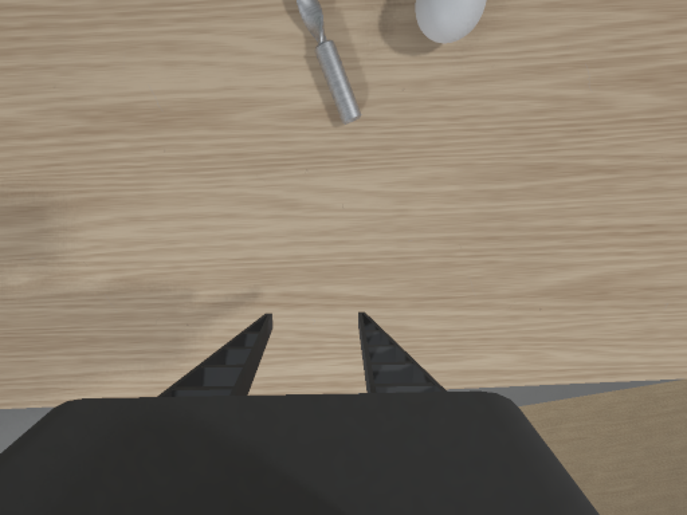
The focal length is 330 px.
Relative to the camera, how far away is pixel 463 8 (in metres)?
0.155

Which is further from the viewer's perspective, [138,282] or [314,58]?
[138,282]

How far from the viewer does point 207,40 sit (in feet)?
0.610

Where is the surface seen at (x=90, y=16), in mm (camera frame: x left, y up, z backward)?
(138, 132, -182)

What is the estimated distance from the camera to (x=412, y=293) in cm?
23.3

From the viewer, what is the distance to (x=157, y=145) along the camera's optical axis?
0.202 m

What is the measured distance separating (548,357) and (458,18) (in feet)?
0.762

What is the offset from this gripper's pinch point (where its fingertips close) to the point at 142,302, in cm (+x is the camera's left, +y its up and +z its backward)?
(12.8, -0.4, -8.5)

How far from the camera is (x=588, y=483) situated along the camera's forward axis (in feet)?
4.331

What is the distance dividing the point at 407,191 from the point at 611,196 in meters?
0.132

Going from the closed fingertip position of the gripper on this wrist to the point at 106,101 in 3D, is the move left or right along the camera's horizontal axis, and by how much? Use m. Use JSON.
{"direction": "left", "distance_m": 0.126}

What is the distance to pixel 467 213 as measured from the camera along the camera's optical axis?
21.7 centimetres

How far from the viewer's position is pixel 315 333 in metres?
0.242

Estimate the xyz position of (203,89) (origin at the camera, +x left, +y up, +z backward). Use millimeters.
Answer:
(81, 98, -193)

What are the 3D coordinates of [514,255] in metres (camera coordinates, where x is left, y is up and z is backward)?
(-0.116, 0.001, -0.226)

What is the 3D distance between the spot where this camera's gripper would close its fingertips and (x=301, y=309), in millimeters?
90

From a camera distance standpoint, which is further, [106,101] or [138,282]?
[138,282]

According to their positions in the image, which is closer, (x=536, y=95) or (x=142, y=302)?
(x=536, y=95)

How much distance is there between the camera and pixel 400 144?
20.3 cm

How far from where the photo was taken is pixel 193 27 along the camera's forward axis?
0.603ft

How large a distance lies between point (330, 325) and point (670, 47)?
26.3 cm

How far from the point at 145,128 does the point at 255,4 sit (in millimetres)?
94

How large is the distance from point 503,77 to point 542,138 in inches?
1.75

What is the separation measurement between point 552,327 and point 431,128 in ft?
0.552
